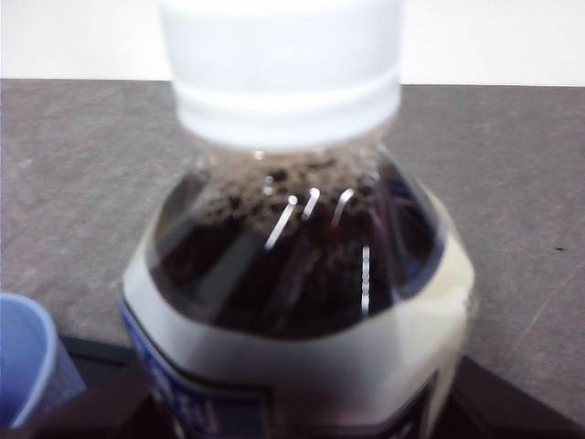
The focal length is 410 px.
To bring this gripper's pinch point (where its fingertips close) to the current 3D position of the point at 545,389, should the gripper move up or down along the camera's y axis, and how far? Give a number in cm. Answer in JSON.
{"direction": "down", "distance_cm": 6.5}

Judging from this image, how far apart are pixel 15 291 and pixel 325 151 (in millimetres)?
253

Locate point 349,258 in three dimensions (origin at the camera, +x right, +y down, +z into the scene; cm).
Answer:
(2.1, 1.7, 17.5)

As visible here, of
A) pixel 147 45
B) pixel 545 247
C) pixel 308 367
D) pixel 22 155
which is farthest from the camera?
pixel 147 45

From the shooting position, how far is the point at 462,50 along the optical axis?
494 mm

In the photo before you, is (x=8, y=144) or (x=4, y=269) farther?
(x=8, y=144)

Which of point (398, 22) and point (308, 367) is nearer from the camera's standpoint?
point (308, 367)

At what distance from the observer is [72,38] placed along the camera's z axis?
0.59 m

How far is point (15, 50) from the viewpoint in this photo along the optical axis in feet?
2.04

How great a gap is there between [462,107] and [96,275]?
0.42m

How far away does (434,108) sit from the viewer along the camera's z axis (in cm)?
48.5

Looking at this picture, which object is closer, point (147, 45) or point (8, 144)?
point (8, 144)

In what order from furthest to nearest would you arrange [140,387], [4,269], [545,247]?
1. [4,269]
2. [545,247]
3. [140,387]

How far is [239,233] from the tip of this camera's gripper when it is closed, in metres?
0.08

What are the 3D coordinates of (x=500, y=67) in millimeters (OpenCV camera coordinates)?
(241, -181, 497)

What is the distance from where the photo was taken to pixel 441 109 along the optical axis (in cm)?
48.2

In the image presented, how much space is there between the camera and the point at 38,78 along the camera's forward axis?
64.5cm

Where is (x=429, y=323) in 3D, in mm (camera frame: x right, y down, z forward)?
(53, 43, 170)

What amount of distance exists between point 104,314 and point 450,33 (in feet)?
1.53

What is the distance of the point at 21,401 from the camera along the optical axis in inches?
7.39

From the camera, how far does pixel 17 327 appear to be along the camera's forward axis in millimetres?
167

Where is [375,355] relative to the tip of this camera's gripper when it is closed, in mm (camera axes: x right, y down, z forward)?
(10, -9, -61)

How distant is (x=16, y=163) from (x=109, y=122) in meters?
0.11

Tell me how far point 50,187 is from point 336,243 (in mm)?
352

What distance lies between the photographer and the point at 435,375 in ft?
0.27

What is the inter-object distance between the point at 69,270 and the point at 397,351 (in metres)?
0.31

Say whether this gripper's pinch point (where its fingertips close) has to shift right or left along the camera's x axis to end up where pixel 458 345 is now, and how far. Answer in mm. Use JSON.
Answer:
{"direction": "right", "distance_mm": 96}
